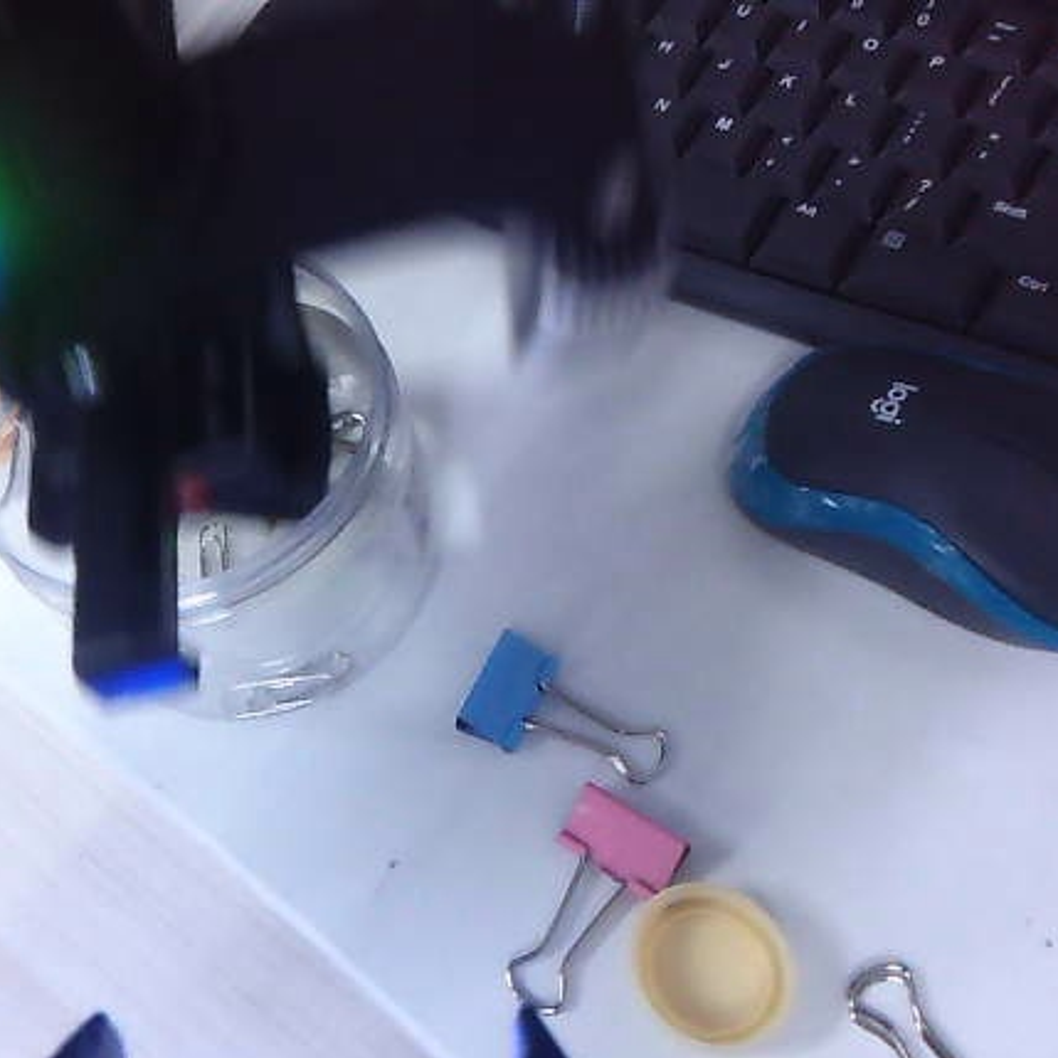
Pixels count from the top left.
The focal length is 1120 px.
- How wide does the hand have to open to take the round yellowish cap in cm?
- Roughly 3.0 centimeters
- Q: distance between the blue binder clip located at <501, 694> and the pink binder clip located at <617, 842> in cm?
- Roughly 4.4 centimeters
- Where along the depth axis is the blue binder clip located at <501, 694>, counting from the camera in cm?
- Roughly 26.7 centimeters
